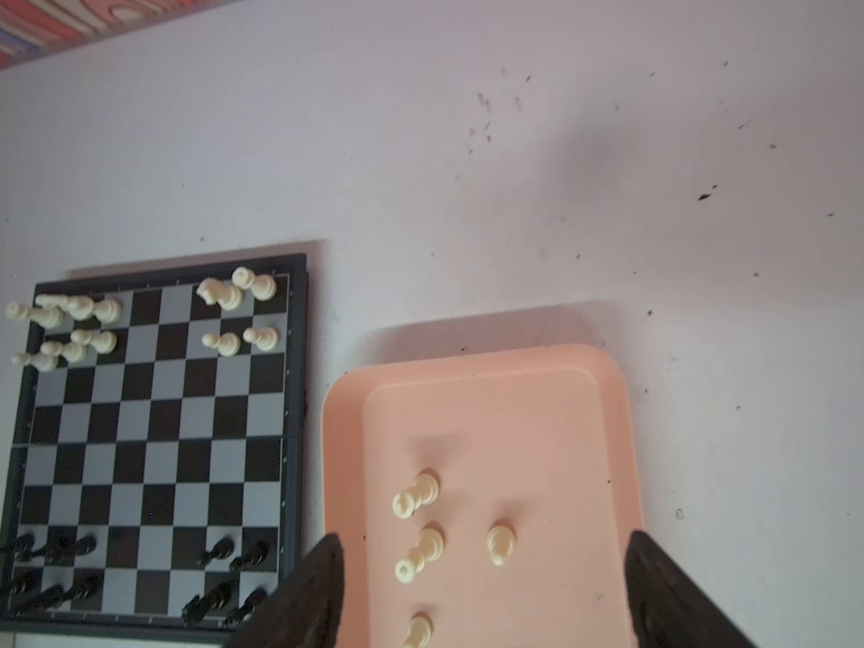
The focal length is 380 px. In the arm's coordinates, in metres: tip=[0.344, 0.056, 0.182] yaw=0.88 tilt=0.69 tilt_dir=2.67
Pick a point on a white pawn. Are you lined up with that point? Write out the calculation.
White pawn: pixel (429, 546)
Going straight down, the gripper lands at: (521, 469)
Error right in the image ≈ -0.058 m
Error up in the image ≈ -0.044 m
Image right, in the arm's axes = (cos(yaw), sin(yaw)) = (cos(0.88), sin(0.88)) = (0.637, 0.771)
Image up, in the arm's axes = (-sin(yaw), cos(yaw)) = (-0.771, 0.637)
Move = error right * image right + error up * image up = -0.058 * (0.637, 0.771) + (-0.044) * (-0.771, 0.637) = (-0.003, -0.073) m
Goal = tip + move = (0.344, 0.056) + (-0.003, -0.073) = (0.341, -0.017) m
Distance to move = sqrt((-0.003)^2 + (-0.073)^2) = 0.073 m
Lined up (within 0.02 m)? 0.073 >= 0.02, so no
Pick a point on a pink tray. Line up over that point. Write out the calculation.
Pink tray: pixel (517, 424)
Going straight down, the gripper lands at: (521, 469)
Error right in the image ≈ -0.002 m
Error up in the image ≈ 0.027 m
Image right, in the arm's axes = (cos(yaw), sin(yaw)) = (cos(0.88), sin(0.88)) = (0.637, 0.771)
Image up, in the arm's axes = (-sin(yaw), cos(yaw)) = (-0.771, 0.637)
Move = error right * image right + error up * image up = -0.002 * (0.637, 0.771) + 0.027 * (-0.771, 0.637) = (-0.022, 0.016) m
Goal = tip + move = (0.344, 0.056) + (-0.022, 0.016) = (0.322, 0.072) m
Distance to move = sqrt((-0.022)^2 + 0.016^2) = 0.027 m
Already lined up (within 0.02 m)? 0.027 >= 0.02, so no
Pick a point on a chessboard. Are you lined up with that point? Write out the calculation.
Chessboard: pixel (157, 445)
Going straight down, the gripper lands at: (521, 469)
Error right in the image ≈ -0.265 m
Error up in the image ≈ 0.014 m
Image right, in the arm's axes = (cos(yaw), sin(yaw)) = (cos(0.88), sin(0.88)) = (0.637, 0.771)
Image up, in the arm's axes = (-sin(yaw), cos(yaw)) = (-0.771, 0.637)
Move = error right * image right + error up * image up = -0.265 * (0.637, 0.771) + 0.014 * (-0.771, 0.637) = (-0.180, -0.195) m
Goal = tip + move = (0.344, 0.056) + (-0.180, -0.195) = (0.164, -0.139) m
Distance to move = sqrt((-0.180)^2 + (-0.195)^2) = 0.265 m
Lined up (within 0.02 m)? 0.265 >= 0.02, so no
